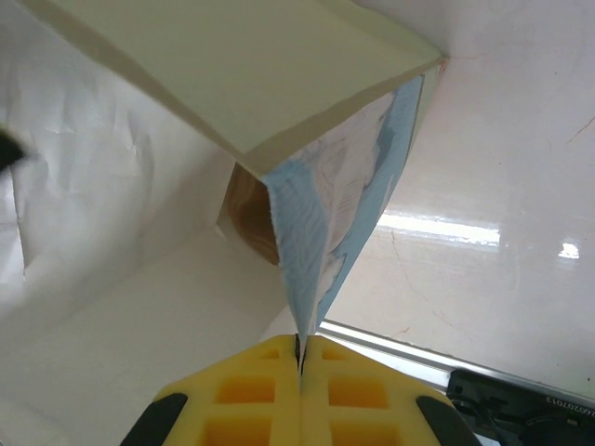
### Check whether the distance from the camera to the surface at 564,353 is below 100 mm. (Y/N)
N

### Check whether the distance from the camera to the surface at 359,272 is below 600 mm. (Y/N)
Y

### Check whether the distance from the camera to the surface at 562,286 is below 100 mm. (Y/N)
N

